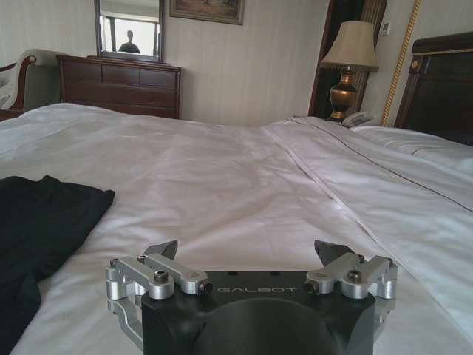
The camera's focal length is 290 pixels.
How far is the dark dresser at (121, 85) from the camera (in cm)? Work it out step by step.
True size ≈ 115.1 cm
Edges: (60, 79), (179, 92)
Size in the image = √((179 - 60)² + (92 - 79)²) = 120 px
Depth = focal length × true size / size in the image = 290 × 115.1 / 120 = 278.2 cm
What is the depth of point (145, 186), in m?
0.676
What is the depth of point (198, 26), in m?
3.192
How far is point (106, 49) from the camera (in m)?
3.142
